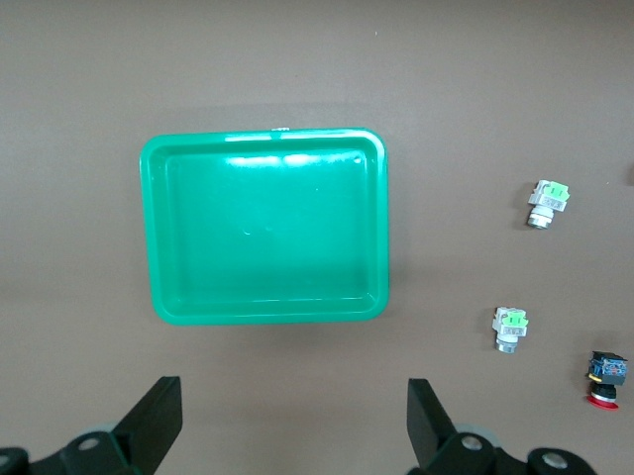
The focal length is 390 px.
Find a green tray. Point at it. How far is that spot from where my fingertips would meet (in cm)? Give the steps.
Where the fingertips would meet: pixel (296, 386), depth ≈ 16.4 cm
Green tray: pixel (267, 222), depth ≈ 55.1 cm
Forward = object depth - fingertip depth = 55.1 - 16.4 = 38.7 cm
Right of the fingertips ≈ -6.4 cm
Down from the fingertips ≈ -9.0 cm
Straight-line distance = sqrt(forward^2 + right^2 + down^2) = sqrt(38.7^2 + (-6.4)^2 + (-9.0)^2) = 40.2 cm
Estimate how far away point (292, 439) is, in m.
0.60
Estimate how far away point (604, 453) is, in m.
0.60
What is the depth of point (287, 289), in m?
0.56
